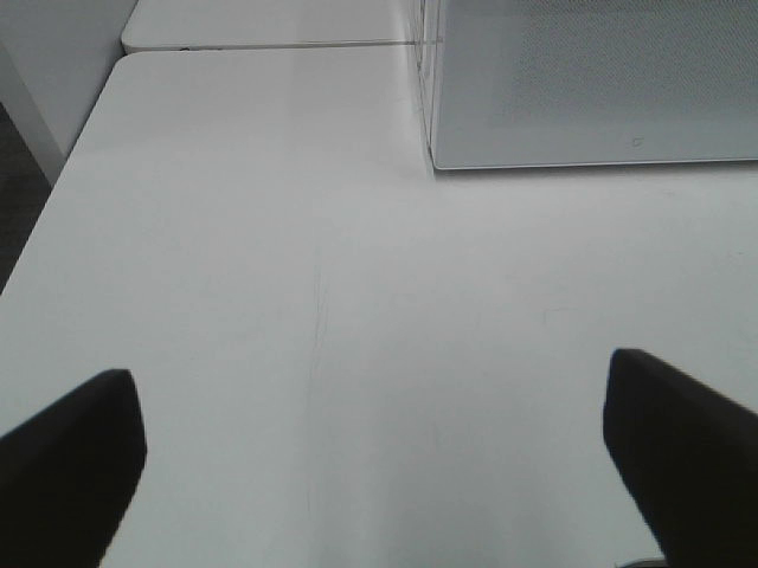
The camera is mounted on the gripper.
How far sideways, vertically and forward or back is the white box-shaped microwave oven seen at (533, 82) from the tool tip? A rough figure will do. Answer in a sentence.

The white box-shaped microwave oven seen at (533, 82) is 13 centimeters right, 4 centimeters up and 37 centimeters forward.

